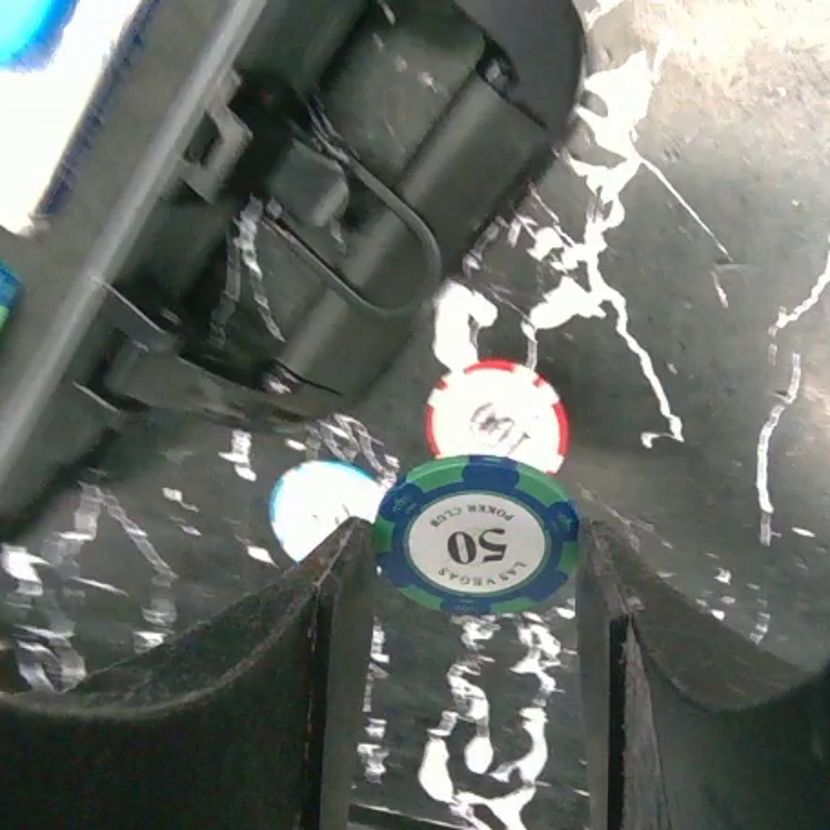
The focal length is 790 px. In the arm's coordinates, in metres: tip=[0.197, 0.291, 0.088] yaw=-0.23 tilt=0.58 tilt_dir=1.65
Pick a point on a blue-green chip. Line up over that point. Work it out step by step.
Blue-green chip: pixel (475, 532)
Where the gripper would land: (476, 538)
Offset right in the picture ≈ 0.001 m
Offset up in the picture ≈ 0.003 m
Picture right, in the arm's axes = (cos(yaw), sin(yaw)) = (cos(-0.23), sin(-0.23)) = (0.974, -0.228)
Picture up, in the arm's axes = (-sin(yaw), cos(yaw)) = (0.228, 0.974)
Move = offset right × picture right + offset up × picture up = 0.001 × (0.974, -0.228) + 0.003 × (0.228, 0.974) = (0.002, 0.003) m
Goal = tip + move = (0.197, 0.291) + (0.002, 0.003) = (0.199, 0.294) m
Length of the move = √(0.002² + 0.003²) = 0.004 m
Lined up already (within 0.02 m)? 0.004 < 0.02, so yes
